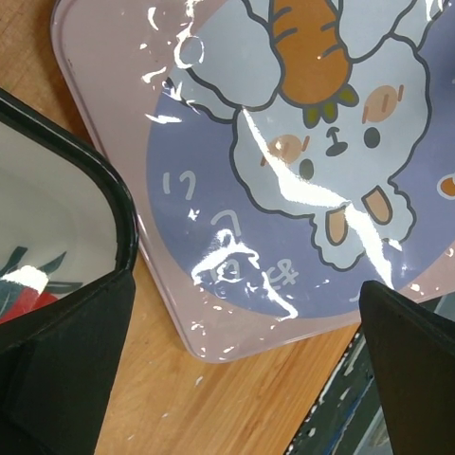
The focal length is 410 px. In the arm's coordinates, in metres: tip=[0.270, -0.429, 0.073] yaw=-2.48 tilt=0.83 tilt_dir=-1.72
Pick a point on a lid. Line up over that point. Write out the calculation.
Lid: at (302, 122)
Going straight down, the gripper lands at: (187, 248)
Gap right in the picture ≈ 0.042 m
Gap up in the picture ≈ 0.054 m
Picture right, in the arm's axes = (cos(yaw), sin(yaw)) = (cos(-2.48), sin(-2.48)) = (-0.789, -0.614)
Picture up, in the arm's axes = (-sin(yaw), cos(yaw)) = (0.614, -0.789)
Move = gap right × picture right + gap up × picture up = 0.042 × (-0.789, -0.614) + 0.054 × (0.614, -0.789) = (0.000, -0.068) m
Goal = tip + move = (0.270, -0.429) + (0.000, -0.068) = (0.270, -0.497) m
Distance to move = √(0.000² + (-0.068)²) = 0.068 m
Lined up to begin with (within 0.02 m)? 0.068 ≥ 0.02, so no
